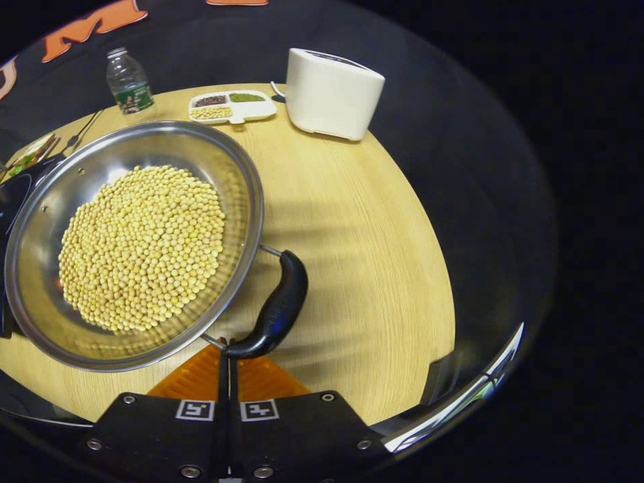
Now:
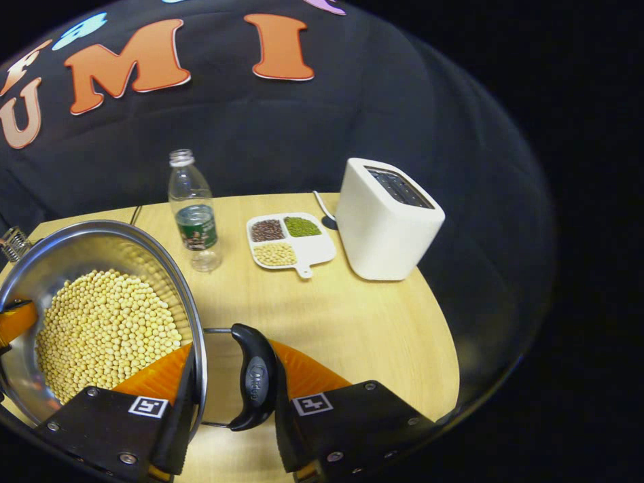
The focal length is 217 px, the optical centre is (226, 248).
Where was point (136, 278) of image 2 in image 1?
hidden
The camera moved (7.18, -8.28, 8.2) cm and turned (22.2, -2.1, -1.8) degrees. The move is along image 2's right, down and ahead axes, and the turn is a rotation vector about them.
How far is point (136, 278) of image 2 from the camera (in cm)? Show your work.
In image 1: hidden, so can't triangulate
Depth by eye ≈ 21.0 cm
